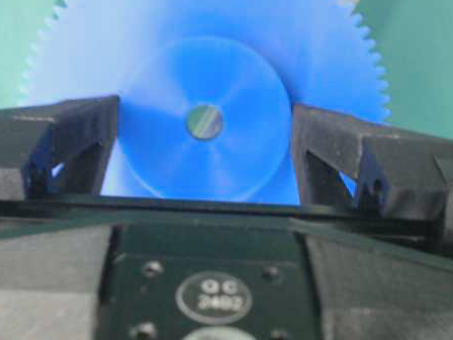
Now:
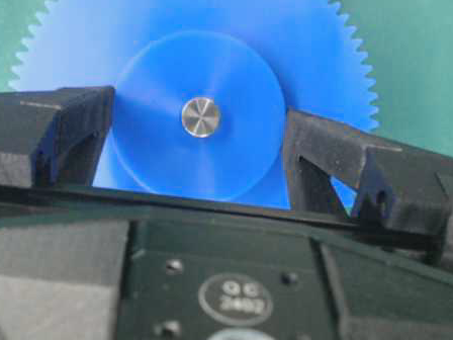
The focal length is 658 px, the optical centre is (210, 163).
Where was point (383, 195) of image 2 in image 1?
on the gripper
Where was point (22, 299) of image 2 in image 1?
moved
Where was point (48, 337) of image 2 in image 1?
moved
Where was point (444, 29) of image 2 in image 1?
out of view
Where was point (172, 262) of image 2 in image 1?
moved
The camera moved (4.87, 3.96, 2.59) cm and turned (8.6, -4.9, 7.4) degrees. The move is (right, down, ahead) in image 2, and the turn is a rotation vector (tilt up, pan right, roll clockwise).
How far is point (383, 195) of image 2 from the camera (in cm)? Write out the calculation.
Match in image 1: it moves with the camera, so can't triangulate
Estimated depth ≈ 12.6 cm
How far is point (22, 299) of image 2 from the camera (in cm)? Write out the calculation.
Match in image 1: it moved, so can't triangulate
Estimated depth ≈ 8.4 cm
